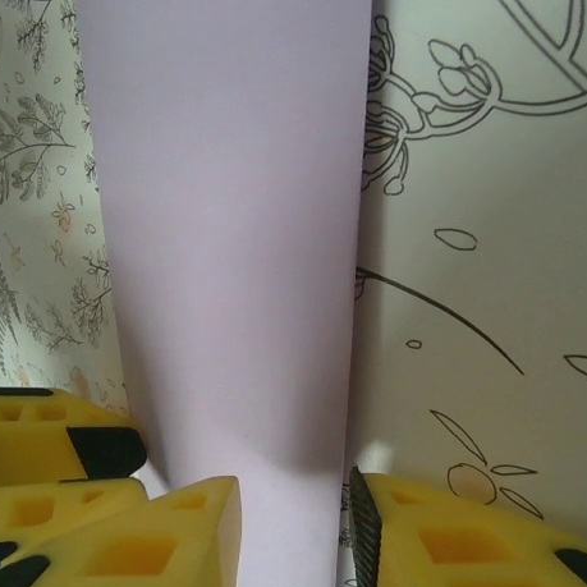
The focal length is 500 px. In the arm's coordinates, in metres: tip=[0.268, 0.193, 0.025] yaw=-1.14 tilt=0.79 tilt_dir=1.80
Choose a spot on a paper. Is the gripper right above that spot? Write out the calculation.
Paper: pixel (526, 370)
Going straight down, the gripper lands at: (347, 464)
Gap right in the image ≈ 0.032 m
Gap up in the image ≈ 0.031 m
Image right, in the arm's axes = (cos(yaw), sin(yaw)) = (cos(-1.14), sin(-1.14)) = (0.418, -0.909)
Image up, in the arm's axes = (-sin(yaw), cos(yaw)) = (0.909, 0.418)
Move = gap right × image right + gap up × image up = 0.032 × (0.418, -0.909) + 0.031 × (0.909, 0.418) = (0.042, -0.016) m
Goal = tip + move = (0.268, 0.193) + (0.042, -0.016) = (0.310, 0.177) m
Length of the move = √(0.042² + (-0.016)²) = 0.045 m
Lined up (within 0.02 m)? 0.045 ≥ 0.02, so no
